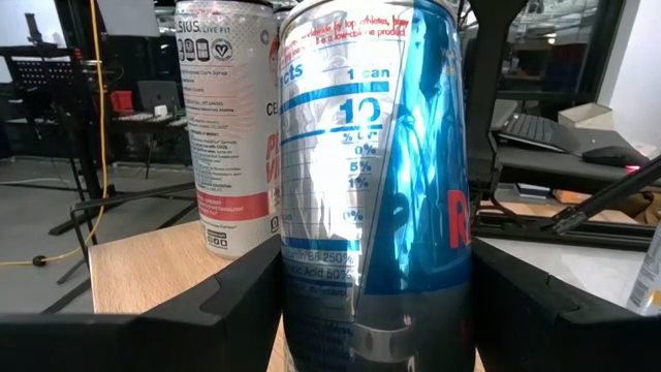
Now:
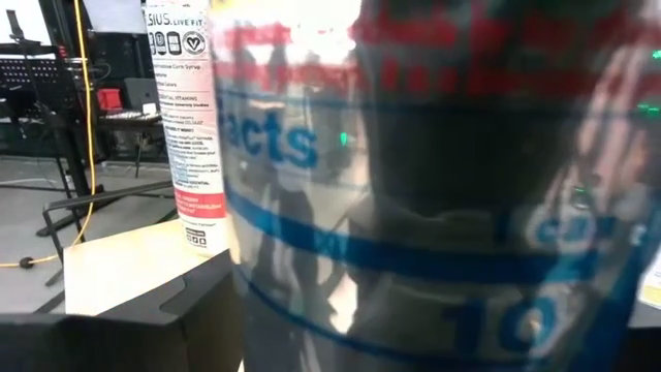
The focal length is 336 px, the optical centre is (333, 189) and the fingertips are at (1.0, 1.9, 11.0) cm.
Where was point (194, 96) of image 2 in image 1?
[220, 101]
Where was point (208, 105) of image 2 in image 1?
[233, 110]
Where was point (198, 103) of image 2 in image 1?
[224, 108]
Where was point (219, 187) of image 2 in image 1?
[241, 190]
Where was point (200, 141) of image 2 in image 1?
[225, 144]
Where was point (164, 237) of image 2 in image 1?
[184, 238]
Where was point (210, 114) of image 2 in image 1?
[234, 118]
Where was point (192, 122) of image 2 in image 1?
[217, 126]
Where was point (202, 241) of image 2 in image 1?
[223, 242]
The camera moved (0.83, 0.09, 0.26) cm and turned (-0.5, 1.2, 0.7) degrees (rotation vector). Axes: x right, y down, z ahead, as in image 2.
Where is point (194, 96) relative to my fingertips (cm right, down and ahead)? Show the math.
Match in image 1: (220, 101)
Lens distortion: small
Without the rotation = (220, 101) rotated by (0.5, -1.2, -0.7) degrees = (211, 99)
Disparity in x = 211 - 194 = 17 px
Pixels from centre = 211 - 333 = -122 px
Depth = (focal length * move right - pixels from centre * move ahead) / disparity = (336 * 0.83 - (-122) * 0.26) / 17 = (278.88 - (-31.72)) / 17 = 310.6 / 17 = 18.3 cm
Right of the camera = (x - centre x) * depth / focal length = (194 - 333) * 18.3 / 336 = -7.6 cm
Down from the camera = (y - centre y) * depth / focal length = (96 - 189) * 18.3 / 336 = -5.1 cm
From the fingertips = (right, down, depth) - fingertips = (-7.6, -5.1, 18.3) - (1.0, 1.9, 11.0) = (-8.6, -7.0, 7.3) cm
Is that point where the fingertips would close? no
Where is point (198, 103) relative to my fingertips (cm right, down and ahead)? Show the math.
Match in image 1: (224, 108)
Lens distortion: small
Without the rotation = (224, 108) rotated by (0.5, -1.2, -0.7) degrees = (215, 106)
Disparity in x = 215 - 198 = 17 px
Pixels from centre = 215 - 333 = -118 px
Depth = (focal length * move right - pixels from centre * move ahead) / disparity = (336 * 0.83 - (-118) * 0.26) / 17 = (278.88 - (-30.68)) / 17 = 309.56 / 17 = 18.2 cm
Right of the camera = (x - centre x) * depth / focal length = (198 - 333) * 18.2 / 336 = -7.3 cm
Down from the camera = (y - centre y) * depth / focal length = (103 - 189) * 18.2 / 336 = -4.7 cm
From the fingertips = (right, down, depth) - fingertips = (-7.3, -4.7, 18.2) - (1.0, 1.9, 11.0) = (-8.3, -6.6, 7.2) cm
Is that point where the fingertips would close? no
